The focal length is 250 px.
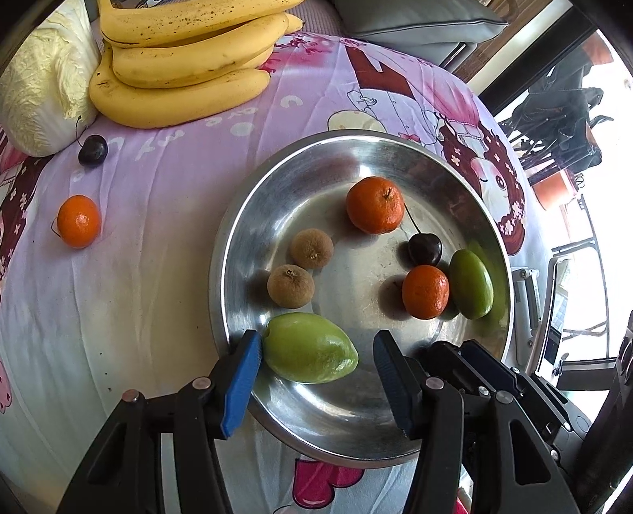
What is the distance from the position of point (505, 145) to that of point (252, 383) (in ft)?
1.45

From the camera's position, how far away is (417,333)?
167 millimetres

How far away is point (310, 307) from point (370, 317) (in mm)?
42

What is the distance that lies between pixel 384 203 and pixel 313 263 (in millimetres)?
57

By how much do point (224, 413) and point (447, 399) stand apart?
0.07 meters

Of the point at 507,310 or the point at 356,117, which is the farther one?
the point at 356,117

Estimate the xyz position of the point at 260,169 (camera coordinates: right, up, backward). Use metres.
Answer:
(-0.032, 0.050, -0.134)

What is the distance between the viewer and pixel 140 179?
0.14 metres

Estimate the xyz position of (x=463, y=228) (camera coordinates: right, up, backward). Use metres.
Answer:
(0.129, 0.027, -0.192)

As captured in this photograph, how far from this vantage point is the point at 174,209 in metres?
0.14

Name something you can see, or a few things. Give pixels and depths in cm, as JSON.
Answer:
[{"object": "green fruit", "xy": [310, 347], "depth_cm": 11.4}, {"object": "tablecloth", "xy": [134, 257], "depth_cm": 13.1}]

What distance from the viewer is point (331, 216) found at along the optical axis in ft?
0.56

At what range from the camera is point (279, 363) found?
0.377ft

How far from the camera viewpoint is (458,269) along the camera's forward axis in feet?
0.55

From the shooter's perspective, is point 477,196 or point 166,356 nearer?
point 166,356

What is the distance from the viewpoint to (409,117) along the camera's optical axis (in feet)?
0.75

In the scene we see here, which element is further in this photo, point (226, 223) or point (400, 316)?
point (400, 316)

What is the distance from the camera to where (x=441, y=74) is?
29.1 centimetres
